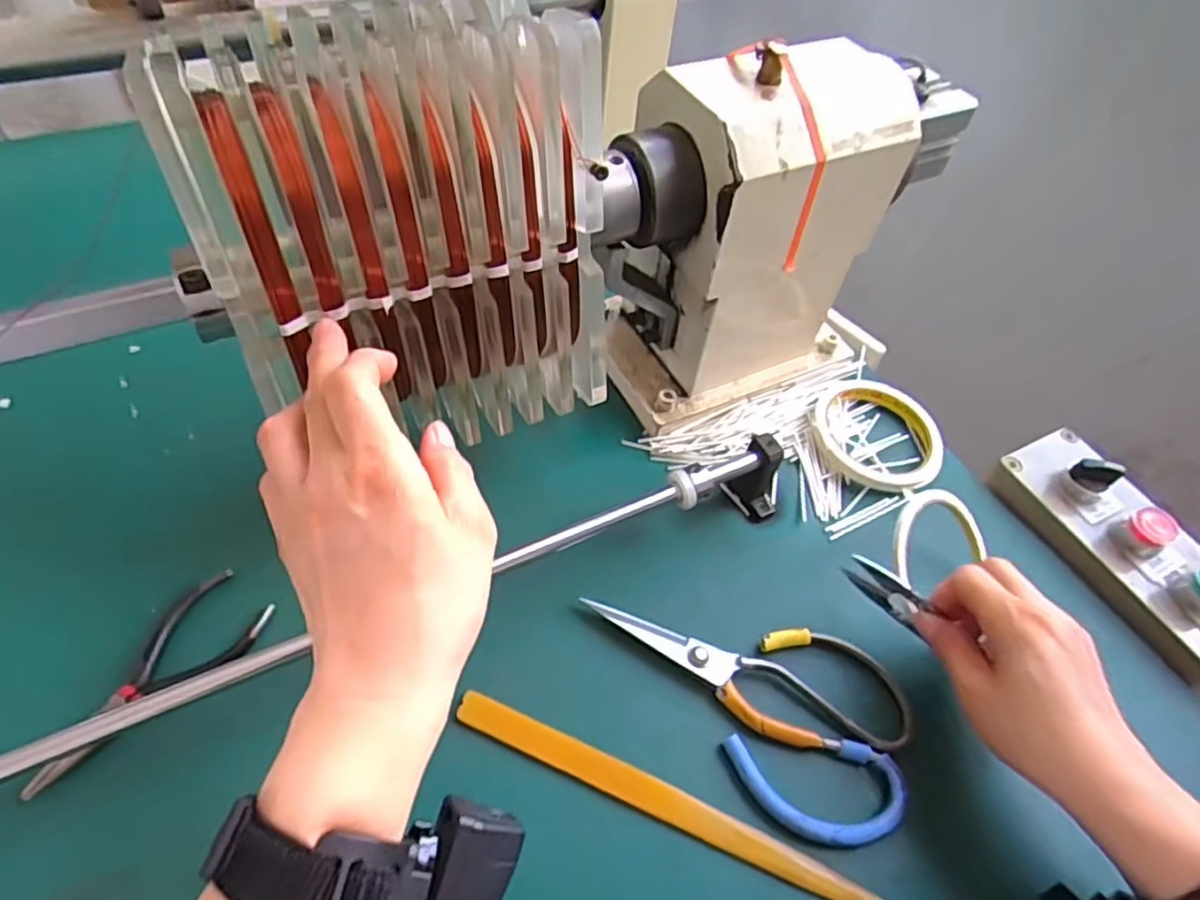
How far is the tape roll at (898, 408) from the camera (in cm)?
49.0
